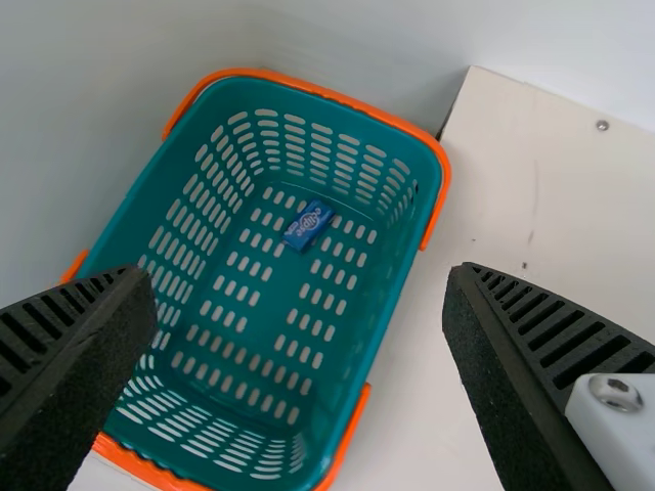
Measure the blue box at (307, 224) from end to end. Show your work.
Actual size ≈ 7.6 cm
Endpoints: (288, 244), (327, 205)
Apparent size = sqrt((327 - 288)^2 + (244 - 205)^2) = 55 px
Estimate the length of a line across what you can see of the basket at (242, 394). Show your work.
Actual size ≈ 25.5 cm
Endpoints: (102, 233), (380, 341)
Apparent size = sqrt((380 - 102)^2 + (341 - 233)^2) = 298 px
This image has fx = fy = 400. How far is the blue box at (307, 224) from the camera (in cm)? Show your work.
Distance = focal length * actual size / apparent size = 400 * 7.6 / 55 = 55.3 cm
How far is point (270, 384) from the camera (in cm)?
50.0
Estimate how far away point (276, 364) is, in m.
0.51
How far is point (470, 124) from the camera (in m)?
0.47
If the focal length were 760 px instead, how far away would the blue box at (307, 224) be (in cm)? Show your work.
Distance = focal length * actual size / apparent size = 760 * 7.6 / 55 = 105.0 cm
